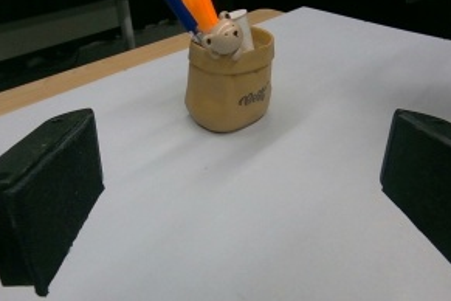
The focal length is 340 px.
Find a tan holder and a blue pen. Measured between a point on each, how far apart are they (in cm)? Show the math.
Tan holder: at (230, 83), depth ≈ 28.9 cm
Blue pen: at (182, 6), depth ≈ 28.2 cm
Difference in the image plane ≈ 7.4 cm
Depth difference = 28.9 - 28.2 = 0.7 cm
Straight-line distance = √(difference in the image plane² + depth difference²) = √(7.4² + 0.7²) = 7.4 cm
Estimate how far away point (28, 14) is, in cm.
179.0
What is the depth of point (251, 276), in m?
0.201
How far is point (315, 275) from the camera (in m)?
0.201
